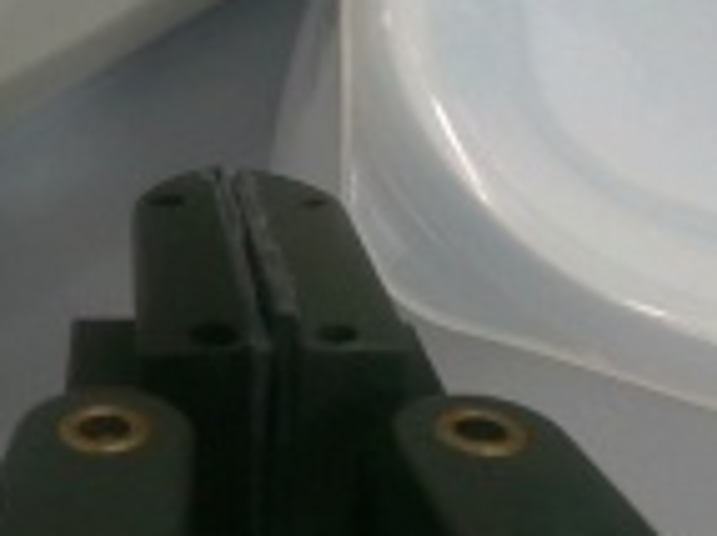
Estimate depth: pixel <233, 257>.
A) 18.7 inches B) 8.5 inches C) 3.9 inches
C)
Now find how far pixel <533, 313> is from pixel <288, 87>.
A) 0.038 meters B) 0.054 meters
B)
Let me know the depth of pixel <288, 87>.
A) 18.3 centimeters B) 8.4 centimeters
A)
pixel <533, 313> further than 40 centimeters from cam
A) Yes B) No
B)
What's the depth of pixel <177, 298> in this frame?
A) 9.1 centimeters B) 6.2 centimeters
A)
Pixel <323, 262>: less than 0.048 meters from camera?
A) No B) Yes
A)
